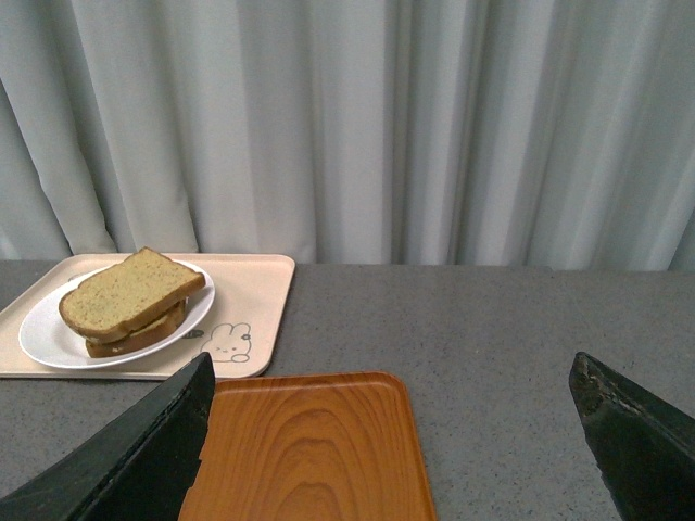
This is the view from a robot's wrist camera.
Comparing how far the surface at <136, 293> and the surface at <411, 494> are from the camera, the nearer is the surface at <411, 494>.
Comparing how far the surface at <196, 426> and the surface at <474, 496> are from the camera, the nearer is the surface at <196, 426>.
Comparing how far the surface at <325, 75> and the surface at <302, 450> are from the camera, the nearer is the surface at <302, 450>.
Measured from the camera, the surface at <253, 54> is 53.4 cm away.
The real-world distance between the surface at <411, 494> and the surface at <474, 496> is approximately 5.4 cm.
